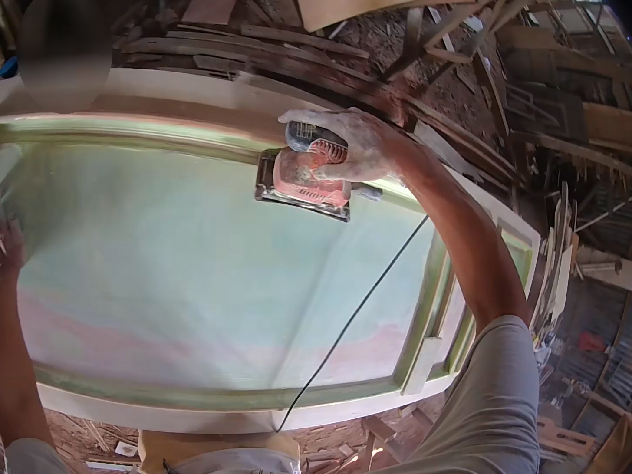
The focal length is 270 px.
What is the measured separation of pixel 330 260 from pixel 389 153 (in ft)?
0.903

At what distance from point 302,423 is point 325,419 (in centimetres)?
6.8

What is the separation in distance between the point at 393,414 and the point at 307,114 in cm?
259.6

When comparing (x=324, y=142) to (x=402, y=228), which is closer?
(x=324, y=142)

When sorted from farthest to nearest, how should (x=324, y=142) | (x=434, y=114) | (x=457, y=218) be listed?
1. (x=434, y=114)
2. (x=324, y=142)
3. (x=457, y=218)

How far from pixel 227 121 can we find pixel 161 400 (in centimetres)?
54.9

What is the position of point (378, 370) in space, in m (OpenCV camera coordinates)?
(0.184, 0.365, 0.665)

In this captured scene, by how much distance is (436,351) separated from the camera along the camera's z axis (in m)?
0.714

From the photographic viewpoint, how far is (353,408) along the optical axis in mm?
617

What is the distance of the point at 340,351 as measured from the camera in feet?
1.898

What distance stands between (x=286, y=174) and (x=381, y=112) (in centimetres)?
115.6

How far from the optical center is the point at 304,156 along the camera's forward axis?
1.325ft

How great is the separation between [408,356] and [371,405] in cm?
17.7

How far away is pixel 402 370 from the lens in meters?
0.697

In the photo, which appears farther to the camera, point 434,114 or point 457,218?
point 434,114

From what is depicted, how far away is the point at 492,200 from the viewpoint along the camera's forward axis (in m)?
0.811

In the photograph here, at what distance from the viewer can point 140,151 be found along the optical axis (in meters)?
0.358

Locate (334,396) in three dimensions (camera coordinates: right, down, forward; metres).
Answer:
(0.062, 0.426, 0.627)

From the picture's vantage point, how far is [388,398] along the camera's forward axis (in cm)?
68.0

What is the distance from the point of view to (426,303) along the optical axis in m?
0.691

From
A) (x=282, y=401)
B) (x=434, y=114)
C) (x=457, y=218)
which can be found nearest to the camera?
(x=457, y=218)

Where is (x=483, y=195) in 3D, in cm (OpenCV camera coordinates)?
(58.6, -15.1, 78.6)
